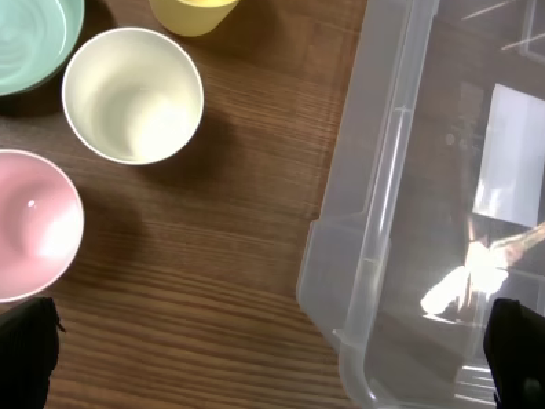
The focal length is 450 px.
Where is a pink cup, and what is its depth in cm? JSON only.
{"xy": [3, 214], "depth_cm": 29.5}
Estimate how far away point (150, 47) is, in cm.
27.0
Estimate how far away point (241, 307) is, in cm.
33.9
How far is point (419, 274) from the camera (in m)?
0.380
